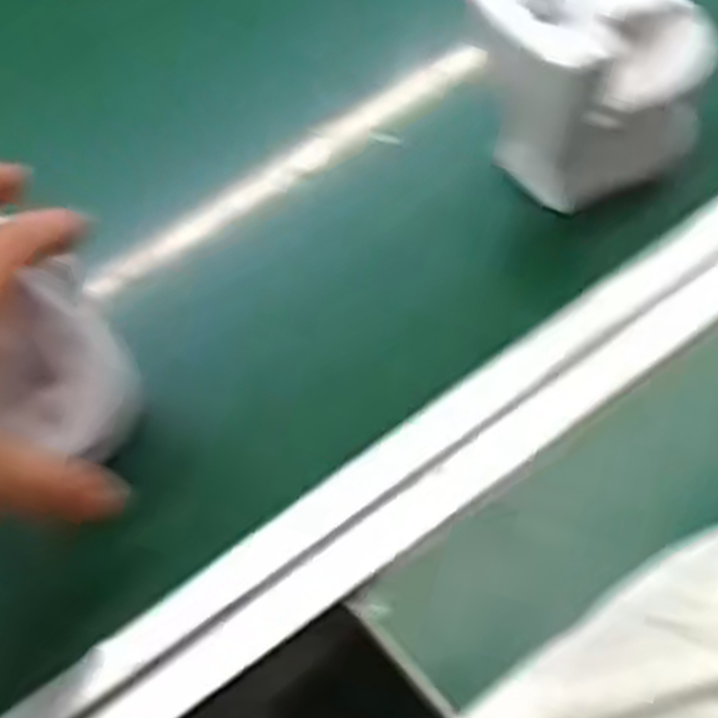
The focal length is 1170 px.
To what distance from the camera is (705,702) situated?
1.296 ft

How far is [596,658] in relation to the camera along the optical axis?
1.332 feet

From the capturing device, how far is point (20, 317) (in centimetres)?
43.7

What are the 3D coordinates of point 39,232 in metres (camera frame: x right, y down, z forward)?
(-0.107, -0.040, 0.436)

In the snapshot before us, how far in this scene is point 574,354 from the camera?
484 mm

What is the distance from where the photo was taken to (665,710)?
395 mm

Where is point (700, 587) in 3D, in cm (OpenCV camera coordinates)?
(12.5, 8.4, 41.1)

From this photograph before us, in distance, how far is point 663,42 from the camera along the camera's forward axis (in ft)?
1.663

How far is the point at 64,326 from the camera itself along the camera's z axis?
446mm

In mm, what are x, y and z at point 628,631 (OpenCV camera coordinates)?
(98, 99, 409)

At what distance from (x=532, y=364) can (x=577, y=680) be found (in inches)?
5.46

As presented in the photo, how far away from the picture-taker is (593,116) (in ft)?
1.599

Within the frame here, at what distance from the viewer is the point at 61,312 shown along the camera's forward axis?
0.445 metres

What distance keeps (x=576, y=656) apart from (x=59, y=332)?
219mm

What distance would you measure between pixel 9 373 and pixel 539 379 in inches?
7.84
